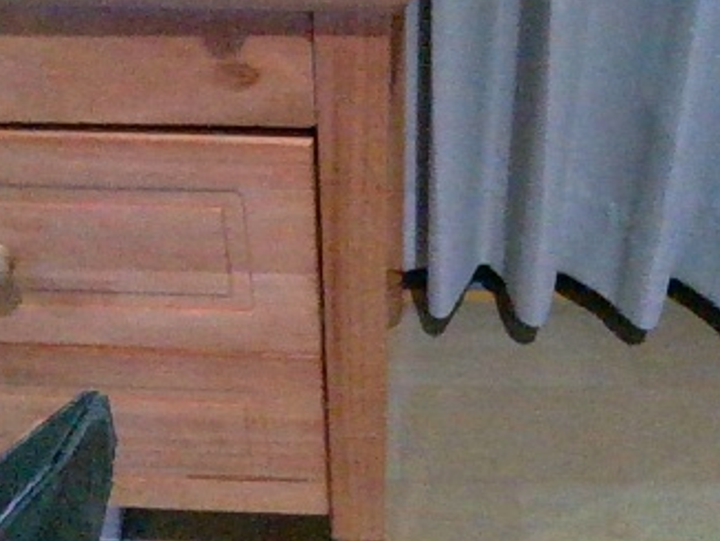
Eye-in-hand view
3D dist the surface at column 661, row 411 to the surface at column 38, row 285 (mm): 623
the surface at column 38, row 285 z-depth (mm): 534
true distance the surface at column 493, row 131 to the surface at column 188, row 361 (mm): 421
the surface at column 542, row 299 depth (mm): 913
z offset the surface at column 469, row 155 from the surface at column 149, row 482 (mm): 237
